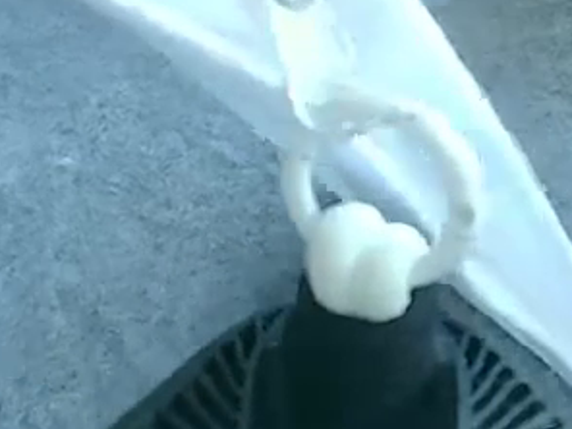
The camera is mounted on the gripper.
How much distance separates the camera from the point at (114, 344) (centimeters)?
roughly 28.9 cm
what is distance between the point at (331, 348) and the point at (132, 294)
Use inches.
roughly 7.9 in
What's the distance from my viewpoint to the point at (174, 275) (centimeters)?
roughly 30.4 cm
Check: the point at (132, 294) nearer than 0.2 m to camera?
no
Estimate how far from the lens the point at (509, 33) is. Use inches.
roughly 14.7 in
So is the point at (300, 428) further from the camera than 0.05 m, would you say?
yes
